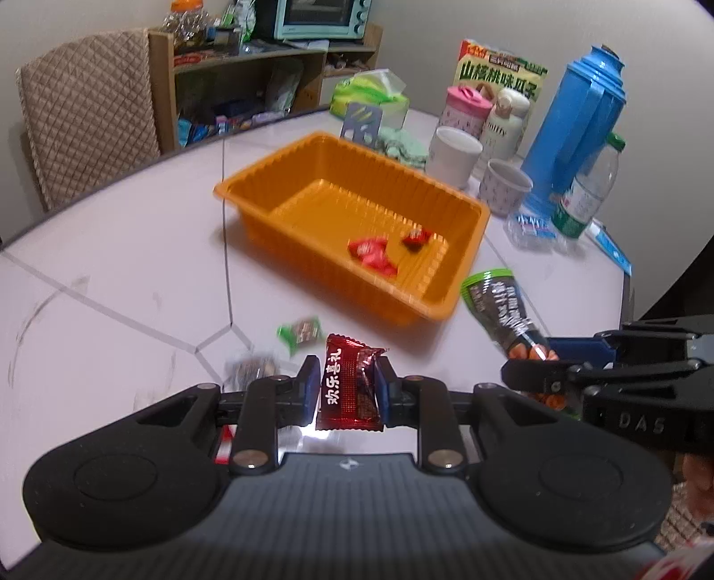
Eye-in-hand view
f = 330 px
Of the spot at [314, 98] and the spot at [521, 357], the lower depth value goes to the spot at [521, 357].
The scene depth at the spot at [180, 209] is 0.40 meters.
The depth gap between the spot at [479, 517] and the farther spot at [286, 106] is 1.15 meters.
